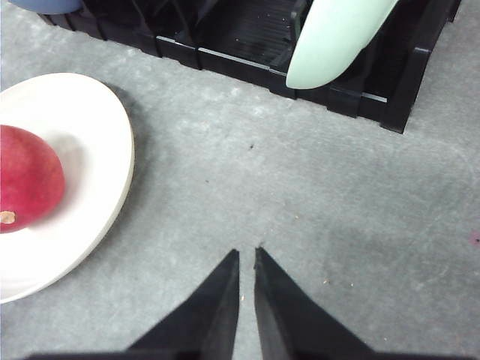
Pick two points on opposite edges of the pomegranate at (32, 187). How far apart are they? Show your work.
Physical size ≈ 6.7 cm
Endpoints: (32, 133), (32, 222)
Apparent size = 222 − 133 = 89 px
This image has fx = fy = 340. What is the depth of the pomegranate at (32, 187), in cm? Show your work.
Depth = focal length × physical size ÷ apparent size = 340 × 6.7 ÷ 89 = 25.6 cm
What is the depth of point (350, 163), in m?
0.238
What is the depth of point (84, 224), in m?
0.269
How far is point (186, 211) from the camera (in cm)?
25.3
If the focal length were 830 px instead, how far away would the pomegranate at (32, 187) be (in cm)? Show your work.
Depth = focal length × physical size ÷ apparent size = 830 × 6.7 ÷ 89 = 62.5 cm
